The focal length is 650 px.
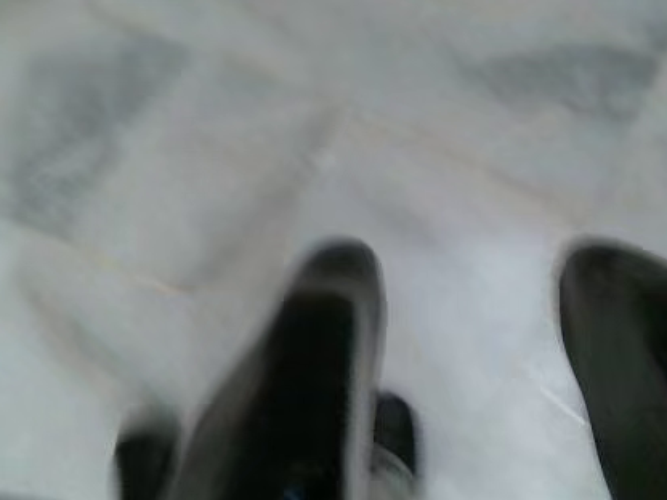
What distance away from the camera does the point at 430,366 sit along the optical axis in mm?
614

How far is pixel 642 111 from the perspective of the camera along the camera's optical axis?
24.97 inches

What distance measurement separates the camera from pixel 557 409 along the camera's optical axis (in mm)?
587

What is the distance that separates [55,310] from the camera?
2.260 feet

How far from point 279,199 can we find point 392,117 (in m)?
0.144

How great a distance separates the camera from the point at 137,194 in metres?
0.701

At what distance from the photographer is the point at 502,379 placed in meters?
0.600

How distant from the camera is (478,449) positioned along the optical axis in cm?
59.3

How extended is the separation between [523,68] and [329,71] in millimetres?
207

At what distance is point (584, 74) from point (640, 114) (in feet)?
0.234

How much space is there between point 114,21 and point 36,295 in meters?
0.346

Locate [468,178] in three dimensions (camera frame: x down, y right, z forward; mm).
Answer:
(-72, 137, 640)

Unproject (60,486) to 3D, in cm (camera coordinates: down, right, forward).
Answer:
(23.7, -27.2, 65.4)

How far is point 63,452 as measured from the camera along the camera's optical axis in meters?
0.659

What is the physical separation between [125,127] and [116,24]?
0.154 meters

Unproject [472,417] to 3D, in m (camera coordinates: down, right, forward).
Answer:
(0.160, 0.132, 0.599)

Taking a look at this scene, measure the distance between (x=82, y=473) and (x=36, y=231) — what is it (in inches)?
10.27

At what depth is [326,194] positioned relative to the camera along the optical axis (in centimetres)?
66.2
